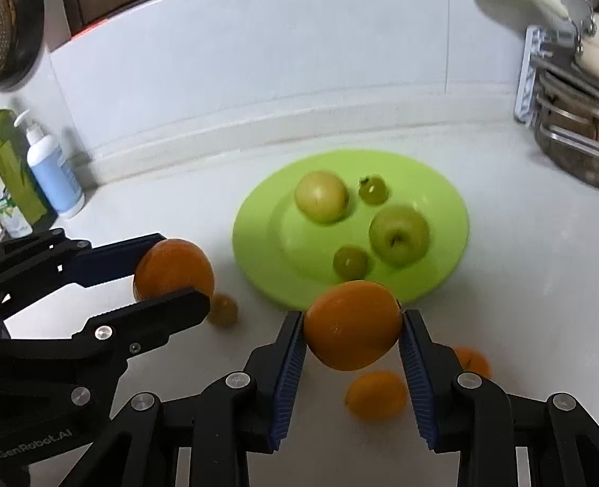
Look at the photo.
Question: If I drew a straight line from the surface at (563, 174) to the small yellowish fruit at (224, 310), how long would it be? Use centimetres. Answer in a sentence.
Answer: The 3D distance between the surface at (563, 174) and the small yellowish fruit at (224, 310) comes to 43 cm.

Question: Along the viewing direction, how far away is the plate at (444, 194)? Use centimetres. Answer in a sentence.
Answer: Measured from the camera, the plate at (444, 194) is 30 cm away.

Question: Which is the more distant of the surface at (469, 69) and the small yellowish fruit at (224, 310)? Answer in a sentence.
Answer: Of the surface at (469, 69) and the small yellowish fruit at (224, 310), the more distant from the viewpoint is the surface at (469, 69).

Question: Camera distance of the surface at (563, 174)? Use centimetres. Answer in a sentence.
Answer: Along the camera's viewing axis, the surface at (563, 174) is 32 cm out.

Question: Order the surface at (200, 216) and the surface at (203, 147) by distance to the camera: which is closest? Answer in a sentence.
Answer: Checking the surface at (200, 216) against the surface at (203, 147), the one with less depth is the surface at (200, 216).

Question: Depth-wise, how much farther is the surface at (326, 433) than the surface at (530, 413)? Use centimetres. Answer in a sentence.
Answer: The range offset of the surface at (326, 433) beyond the surface at (530, 413) is 13 cm.

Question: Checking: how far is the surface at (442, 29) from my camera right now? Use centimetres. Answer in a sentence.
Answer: The surface at (442, 29) lies at roughly 35 cm from the camera.

